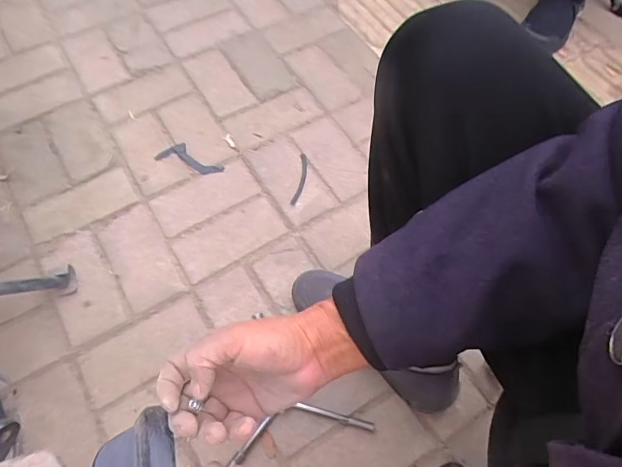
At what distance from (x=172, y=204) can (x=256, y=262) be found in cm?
19.4

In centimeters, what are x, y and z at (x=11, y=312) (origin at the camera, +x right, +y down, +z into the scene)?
(-47.3, 12.5, 69.4)

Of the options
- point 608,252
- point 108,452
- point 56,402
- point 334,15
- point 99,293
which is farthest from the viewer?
point 334,15

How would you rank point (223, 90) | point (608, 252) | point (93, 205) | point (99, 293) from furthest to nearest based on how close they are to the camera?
point (223, 90), point (93, 205), point (99, 293), point (608, 252)

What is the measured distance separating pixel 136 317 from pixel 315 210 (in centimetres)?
34.5

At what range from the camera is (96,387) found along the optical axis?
651 millimetres

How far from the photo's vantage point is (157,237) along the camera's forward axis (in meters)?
0.762

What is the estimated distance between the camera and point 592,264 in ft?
0.916

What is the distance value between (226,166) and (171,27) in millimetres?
419

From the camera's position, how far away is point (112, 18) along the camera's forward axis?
102.8 cm

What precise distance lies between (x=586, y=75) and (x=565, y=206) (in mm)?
962

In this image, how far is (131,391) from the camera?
651 millimetres

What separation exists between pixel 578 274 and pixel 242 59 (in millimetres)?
862

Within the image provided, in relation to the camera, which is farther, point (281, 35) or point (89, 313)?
point (281, 35)

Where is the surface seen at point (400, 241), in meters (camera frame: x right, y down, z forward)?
(0.067, 0.006, 0.332)

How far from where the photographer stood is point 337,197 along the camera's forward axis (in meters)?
0.811

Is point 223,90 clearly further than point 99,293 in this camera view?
Yes

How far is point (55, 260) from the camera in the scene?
0.736m

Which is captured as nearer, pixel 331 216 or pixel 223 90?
pixel 331 216

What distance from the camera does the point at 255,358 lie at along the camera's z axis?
12.51 inches

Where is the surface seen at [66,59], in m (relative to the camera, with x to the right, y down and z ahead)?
(-0.529, -0.377, 0.952)

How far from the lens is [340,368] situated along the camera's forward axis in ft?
1.126

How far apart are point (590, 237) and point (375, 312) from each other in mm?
146
